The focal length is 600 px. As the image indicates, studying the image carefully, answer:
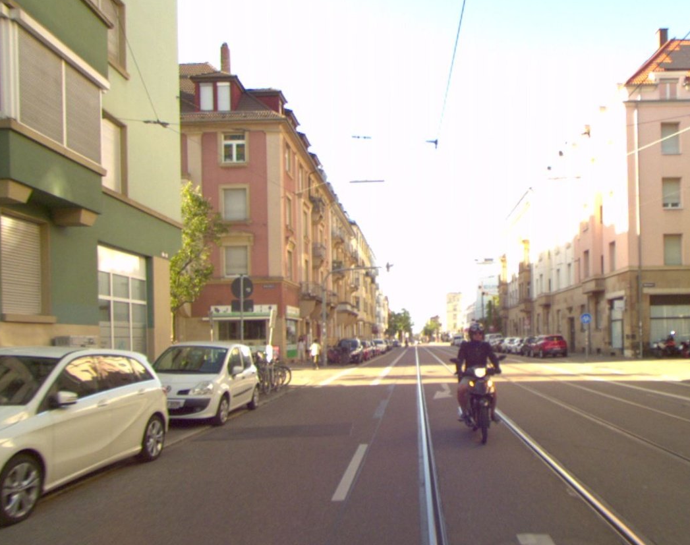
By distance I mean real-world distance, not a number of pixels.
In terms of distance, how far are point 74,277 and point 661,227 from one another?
30.6m

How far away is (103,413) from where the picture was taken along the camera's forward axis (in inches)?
279

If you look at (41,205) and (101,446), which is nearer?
(101,446)

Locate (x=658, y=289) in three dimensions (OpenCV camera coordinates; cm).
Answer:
(1819, 97, 3265)

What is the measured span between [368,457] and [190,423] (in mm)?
4058

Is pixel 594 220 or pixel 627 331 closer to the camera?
pixel 627 331

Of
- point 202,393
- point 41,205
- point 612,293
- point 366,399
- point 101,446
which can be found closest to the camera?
point 101,446

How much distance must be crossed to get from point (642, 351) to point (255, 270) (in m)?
22.8

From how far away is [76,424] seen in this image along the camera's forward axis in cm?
659

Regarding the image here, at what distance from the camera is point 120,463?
24.5 feet

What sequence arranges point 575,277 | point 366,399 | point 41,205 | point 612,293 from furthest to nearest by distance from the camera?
point 575,277 > point 612,293 > point 366,399 > point 41,205

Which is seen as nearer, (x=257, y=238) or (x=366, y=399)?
(x=366, y=399)

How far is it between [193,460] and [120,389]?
1682 millimetres

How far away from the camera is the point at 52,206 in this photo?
509 inches

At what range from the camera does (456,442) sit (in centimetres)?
873

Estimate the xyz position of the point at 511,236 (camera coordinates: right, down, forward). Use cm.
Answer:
(2184, -444, 7583)

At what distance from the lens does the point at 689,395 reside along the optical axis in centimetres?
1355

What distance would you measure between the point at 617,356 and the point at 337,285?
30.5 m

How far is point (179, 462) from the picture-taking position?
8.70m

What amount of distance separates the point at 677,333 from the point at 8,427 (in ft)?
114

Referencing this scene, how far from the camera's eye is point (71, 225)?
1361cm

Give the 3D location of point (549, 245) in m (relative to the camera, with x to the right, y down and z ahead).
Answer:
(18.84, -2.36, 53.11)

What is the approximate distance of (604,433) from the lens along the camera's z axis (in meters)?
8.87
